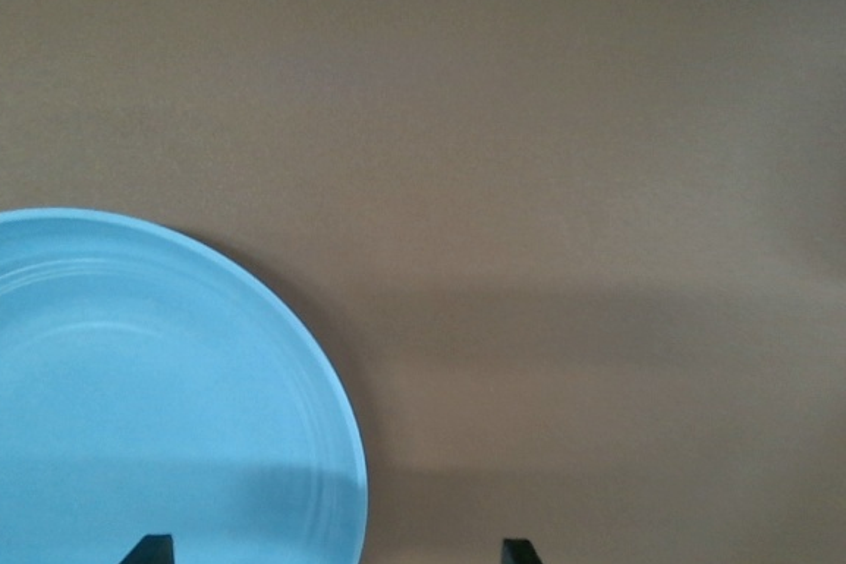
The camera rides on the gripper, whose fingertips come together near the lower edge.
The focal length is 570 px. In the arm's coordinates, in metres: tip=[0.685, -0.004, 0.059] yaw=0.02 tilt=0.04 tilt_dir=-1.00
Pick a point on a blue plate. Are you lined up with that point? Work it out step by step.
Blue plate: at (115, 388)
Going straight down, the gripper lands at: (347, 489)
Offset right in the picture ≈ -0.086 m
Offset up in the picture ≈ 0.038 m
Picture right, in the arm's axes = (cos(yaw), sin(yaw)) = (cos(0.02), sin(0.02)) = (1.000, 0.020)
Picture up, in the arm's axes = (-sin(yaw), cos(yaw)) = (-0.020, 1.000)
Move = offset right * picture right + offset up * picture up = -0.086 * (1.000, 0.020) + 0.038 * (-0.020, 1.000) = (-0.087, 0.036) m
Goal = tip + move = (0.685, -0.004) + (-0.087, 0.036) = (0.598, 0.032) m
Distance to move = sqrt((-0.087)^2 + 0.036^2) = 0.094 m
Lined up (within 0.02 m)? 0.094 >= 0.02, so no
